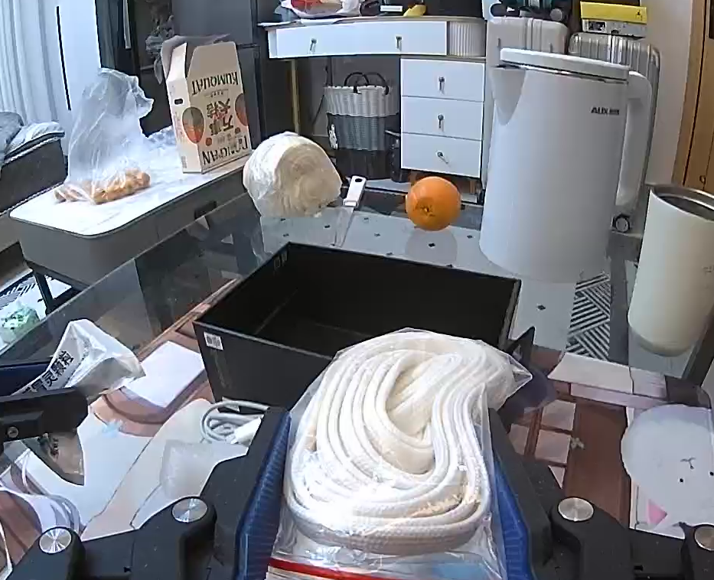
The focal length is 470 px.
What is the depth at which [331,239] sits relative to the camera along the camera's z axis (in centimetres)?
54.4

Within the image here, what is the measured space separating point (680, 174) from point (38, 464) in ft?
7.86

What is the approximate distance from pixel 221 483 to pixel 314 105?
7.410 feet

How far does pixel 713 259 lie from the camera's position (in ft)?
0.90

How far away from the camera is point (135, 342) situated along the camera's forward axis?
0.38 meters

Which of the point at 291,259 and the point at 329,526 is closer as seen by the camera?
the point at 329,526

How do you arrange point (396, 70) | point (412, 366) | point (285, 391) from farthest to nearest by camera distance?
point (396, 70) → point (285, 391) → point (412, 366)

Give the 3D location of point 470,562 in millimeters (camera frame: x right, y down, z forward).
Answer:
(23, 56, 83)

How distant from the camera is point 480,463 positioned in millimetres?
96

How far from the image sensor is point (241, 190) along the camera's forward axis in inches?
46.37

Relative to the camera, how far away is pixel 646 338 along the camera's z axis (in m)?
0.34

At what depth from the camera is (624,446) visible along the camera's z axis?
258 mm

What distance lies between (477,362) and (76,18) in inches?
136.19

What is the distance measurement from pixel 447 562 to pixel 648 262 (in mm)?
333

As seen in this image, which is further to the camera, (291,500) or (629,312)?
(629,312)

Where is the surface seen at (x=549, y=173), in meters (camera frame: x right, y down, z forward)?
(0.177, -0.110, 0.402)

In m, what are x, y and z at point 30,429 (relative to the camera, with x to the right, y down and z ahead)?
(-0.135, 0.055, 0.153)

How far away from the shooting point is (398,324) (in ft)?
1.15

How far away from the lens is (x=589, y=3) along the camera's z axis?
4.397ft

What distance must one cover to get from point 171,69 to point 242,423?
3.522 feet

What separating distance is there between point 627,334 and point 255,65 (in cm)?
204.9

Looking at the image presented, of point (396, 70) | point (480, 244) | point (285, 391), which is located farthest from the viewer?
point (396, 70)

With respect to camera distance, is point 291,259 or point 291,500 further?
point 291,259
